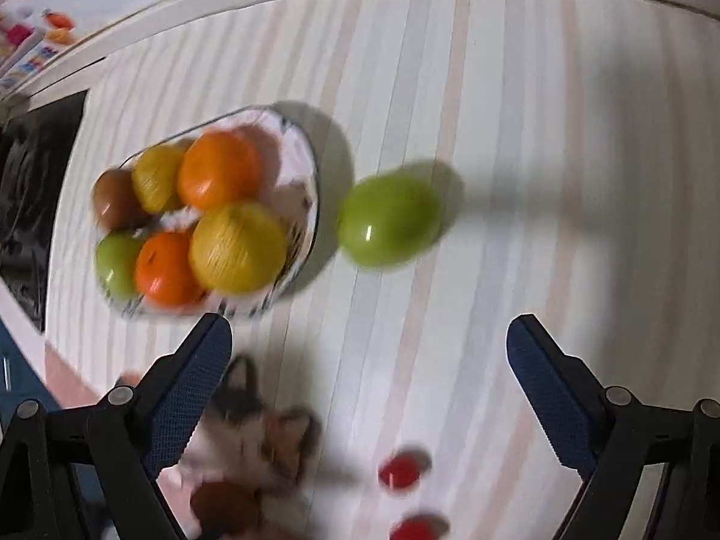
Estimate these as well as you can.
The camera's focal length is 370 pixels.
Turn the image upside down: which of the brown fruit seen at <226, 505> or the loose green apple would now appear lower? the loose green apple
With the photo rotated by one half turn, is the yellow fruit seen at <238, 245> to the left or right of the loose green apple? right
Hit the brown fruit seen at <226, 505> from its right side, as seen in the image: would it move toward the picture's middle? no
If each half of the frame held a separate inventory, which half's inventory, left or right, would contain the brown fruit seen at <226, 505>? left
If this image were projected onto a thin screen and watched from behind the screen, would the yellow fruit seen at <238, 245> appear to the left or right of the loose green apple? right
